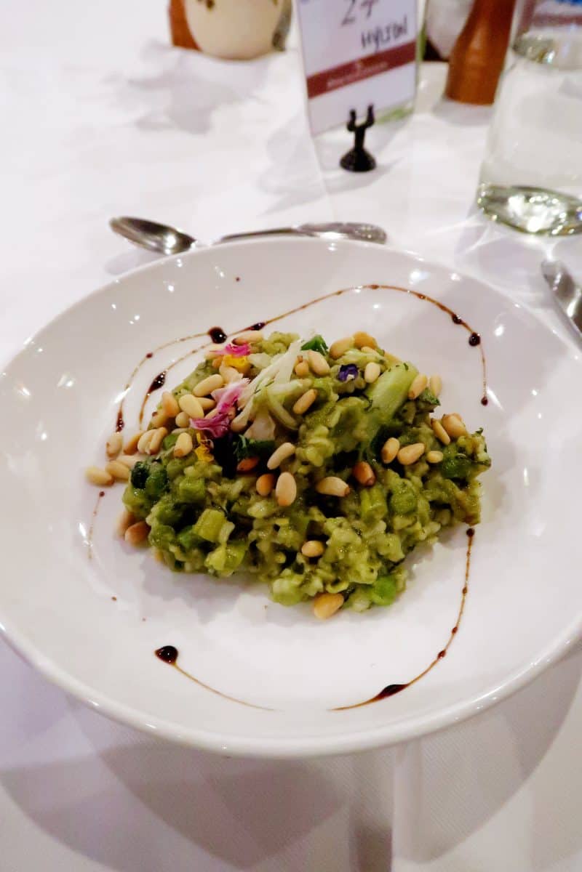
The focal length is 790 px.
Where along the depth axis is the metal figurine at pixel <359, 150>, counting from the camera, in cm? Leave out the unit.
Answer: 56.1
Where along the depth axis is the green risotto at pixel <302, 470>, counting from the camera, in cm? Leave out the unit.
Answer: 33.5
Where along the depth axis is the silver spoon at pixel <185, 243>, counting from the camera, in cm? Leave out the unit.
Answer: 48.9
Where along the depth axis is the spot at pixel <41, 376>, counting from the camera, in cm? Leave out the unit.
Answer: 37.7
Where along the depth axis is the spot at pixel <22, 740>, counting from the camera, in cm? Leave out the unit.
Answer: 31.9
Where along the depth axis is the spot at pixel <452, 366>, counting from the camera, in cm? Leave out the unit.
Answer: 39.4
